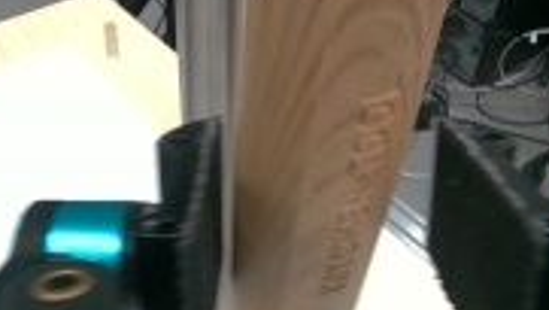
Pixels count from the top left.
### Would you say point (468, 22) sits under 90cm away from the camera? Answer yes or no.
No

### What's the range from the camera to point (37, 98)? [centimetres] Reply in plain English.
Relative to the camera, point (37, 98) sits at a depth of 59.1cm.

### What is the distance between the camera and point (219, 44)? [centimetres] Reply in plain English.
In camera coordinates, point (219, 44) has a depth of 11.6cm.

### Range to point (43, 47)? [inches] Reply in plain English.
In this image, the depth of point (43, 47) is roughly 26.5in.

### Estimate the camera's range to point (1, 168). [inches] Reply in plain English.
The depth of point (1, 168) is 20.7in.

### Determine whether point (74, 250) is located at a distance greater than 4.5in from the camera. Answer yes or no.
No

